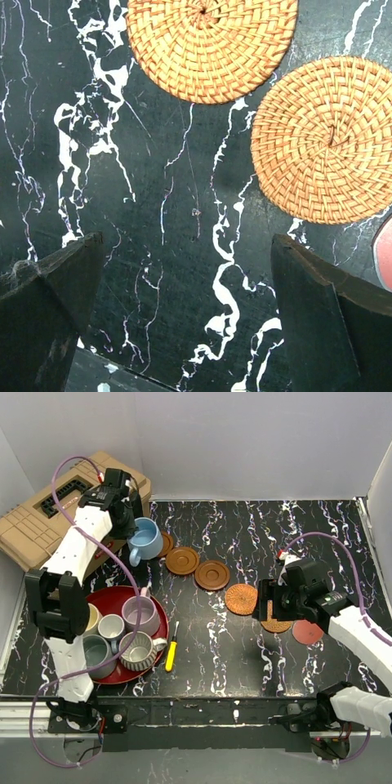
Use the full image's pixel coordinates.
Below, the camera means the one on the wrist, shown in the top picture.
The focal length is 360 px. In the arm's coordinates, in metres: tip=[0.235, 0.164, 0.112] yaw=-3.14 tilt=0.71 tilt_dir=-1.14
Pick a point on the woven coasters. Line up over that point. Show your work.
Woven coasters: at (339, 138)
Spot straight below the gripper: (239, 192)
Error right in the image ≈ 0.061 m
Error up in the image ≈ 0.038 m
Image right, in the arm's axes = (cos(yaw), sin(yaw)) = (cos(-3.14), sin(-3.14)) = (-1.000, -0.002)
Image up, in the arm's axes = (-sin(yaw), cos(yaw)) = (0.002, -1.000)
Move = error right * image right + error up * image up = 0.061 * (-1.000, -0.002) + 0.038 * (0.002, -1.000) = (-0.061, -0.038) m
Goal = tip + move = (0.235, 0.164) + (-0.061, -0.038) = (0.174, 0.126) m
Length of the move = sqrt((-0.061)^2 + (-0.038)^2) = 0.072 m
Lined up to begin with (within 0.02 m)? 0.072 >= 0.02, so no
